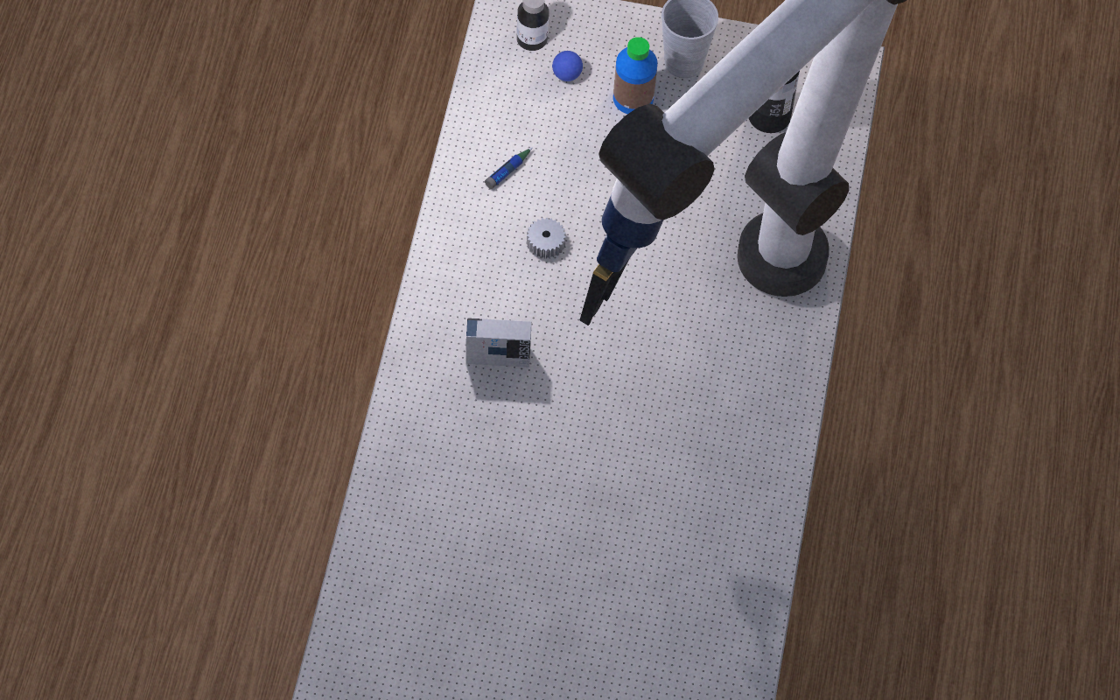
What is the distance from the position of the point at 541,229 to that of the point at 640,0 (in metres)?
1.10

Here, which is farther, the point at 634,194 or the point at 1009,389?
the point at 1009,389

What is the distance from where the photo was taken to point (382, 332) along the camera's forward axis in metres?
4.40

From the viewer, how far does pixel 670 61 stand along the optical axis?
12.731ft

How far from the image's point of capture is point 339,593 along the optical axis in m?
3.49

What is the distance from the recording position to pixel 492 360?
11.991ft

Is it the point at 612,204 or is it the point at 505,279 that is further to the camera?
the point at 505,279

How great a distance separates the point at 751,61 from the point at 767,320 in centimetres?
58.2

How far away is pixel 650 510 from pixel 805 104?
21.90 inches

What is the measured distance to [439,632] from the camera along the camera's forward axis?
3.47m

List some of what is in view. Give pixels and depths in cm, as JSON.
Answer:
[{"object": "box", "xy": [498, 342], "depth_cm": 361.2}, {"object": "ball", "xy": [567, 66], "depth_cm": 386.2}]

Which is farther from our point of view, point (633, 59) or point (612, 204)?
point (633, 59)

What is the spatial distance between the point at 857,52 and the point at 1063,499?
3.920 ft

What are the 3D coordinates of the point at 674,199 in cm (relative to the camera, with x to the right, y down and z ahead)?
(13.2, -17.4, 322.7)

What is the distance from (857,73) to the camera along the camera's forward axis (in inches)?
133.07

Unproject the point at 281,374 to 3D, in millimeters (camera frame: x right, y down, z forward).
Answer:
(-437, 39, 4359)

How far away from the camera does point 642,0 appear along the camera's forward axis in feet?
15.57

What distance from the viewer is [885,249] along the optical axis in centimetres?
451.3
